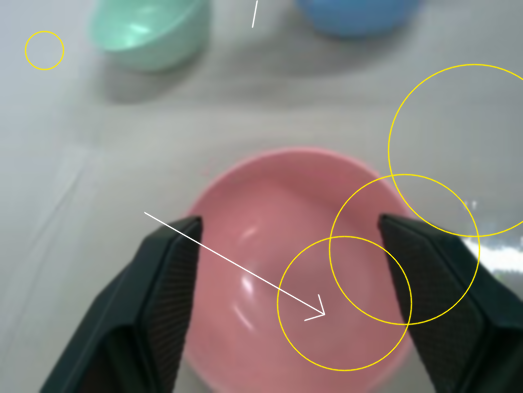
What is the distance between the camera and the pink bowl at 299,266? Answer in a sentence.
The pink bowl at 299,266 sits 21.3 cm from the camera.
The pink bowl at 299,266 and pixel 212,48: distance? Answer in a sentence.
distance from the pink bowl at 299,266 to pixel 212,48 is roughly 25.0 cm
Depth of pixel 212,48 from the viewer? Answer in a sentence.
Relative to the camera, pixel 212,48 sits at a depth of 33.7 cm.
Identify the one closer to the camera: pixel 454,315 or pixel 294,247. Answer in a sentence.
Weighing pixel 454,315 against pixel 294,247 for camera distance, the nearer is pixel 454,315.
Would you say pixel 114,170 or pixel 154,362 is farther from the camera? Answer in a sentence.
As for pixel 114,170 and pixel 154,362, the farther away is pixel 114,170.
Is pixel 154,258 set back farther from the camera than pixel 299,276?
nope
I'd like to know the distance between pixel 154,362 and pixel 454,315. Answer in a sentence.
Going straight from pixel 154,362 to pixel 454,315 covers 6.0 cm.
